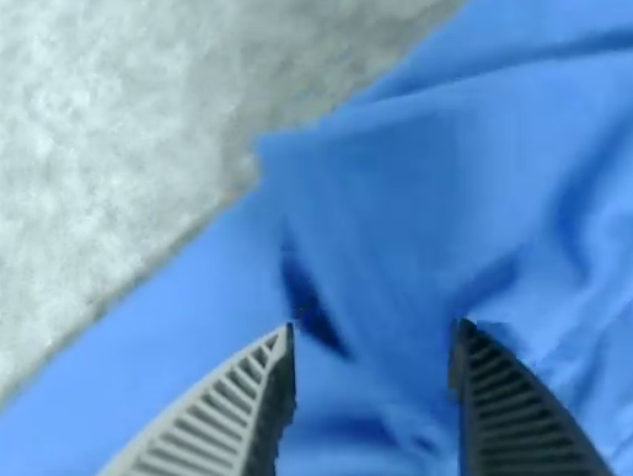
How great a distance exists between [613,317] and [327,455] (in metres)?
0.094

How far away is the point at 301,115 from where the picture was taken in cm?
16.6

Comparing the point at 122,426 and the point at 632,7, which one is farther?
the point at 122,426

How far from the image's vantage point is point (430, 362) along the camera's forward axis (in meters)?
0.161

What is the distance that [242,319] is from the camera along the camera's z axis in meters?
0.173

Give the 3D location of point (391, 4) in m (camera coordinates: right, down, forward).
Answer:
(0.022, -0.067, 0.161)

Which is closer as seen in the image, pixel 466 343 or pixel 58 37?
pixel 466 343

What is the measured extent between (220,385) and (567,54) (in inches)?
4.97

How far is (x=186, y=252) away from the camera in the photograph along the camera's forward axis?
172 millimetres

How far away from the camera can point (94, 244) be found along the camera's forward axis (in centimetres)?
17.6

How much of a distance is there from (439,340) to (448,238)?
30 millimetres

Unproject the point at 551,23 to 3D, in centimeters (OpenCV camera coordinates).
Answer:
(6.3, -5.8, 15.0)

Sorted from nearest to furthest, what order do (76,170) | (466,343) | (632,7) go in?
1. (466,343)
2. (632,7)
3. (76,170)

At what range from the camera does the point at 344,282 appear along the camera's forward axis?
0.158m

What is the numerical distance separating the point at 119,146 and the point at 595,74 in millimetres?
139

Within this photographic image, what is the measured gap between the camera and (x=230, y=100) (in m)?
0.167

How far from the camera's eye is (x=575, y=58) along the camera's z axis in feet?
0.498

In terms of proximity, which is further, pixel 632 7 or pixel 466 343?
pixel 632 7

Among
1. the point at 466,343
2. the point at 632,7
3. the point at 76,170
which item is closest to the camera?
the point at 466,343

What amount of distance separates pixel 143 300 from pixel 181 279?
1.4cm

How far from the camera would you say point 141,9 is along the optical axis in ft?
0.544

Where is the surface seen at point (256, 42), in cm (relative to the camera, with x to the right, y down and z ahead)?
(-1.7, -5.7, 16.5)

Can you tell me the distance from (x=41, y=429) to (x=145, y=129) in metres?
0.102
